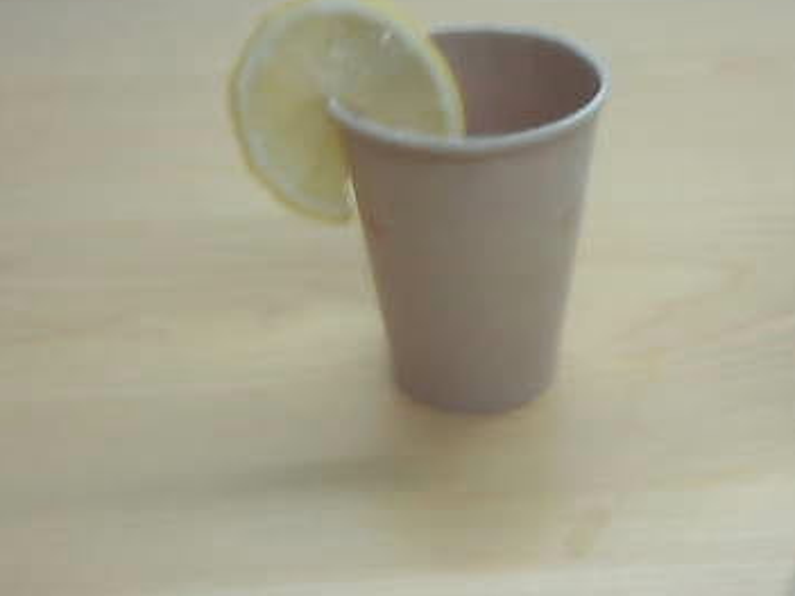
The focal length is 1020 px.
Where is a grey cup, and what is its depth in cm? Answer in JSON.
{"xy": [469, 218], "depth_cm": 25.9}
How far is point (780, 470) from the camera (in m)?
0.290
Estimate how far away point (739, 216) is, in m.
0.400
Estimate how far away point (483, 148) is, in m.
0.243
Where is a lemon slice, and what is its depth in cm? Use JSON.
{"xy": [334, 44], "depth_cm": 26.1}
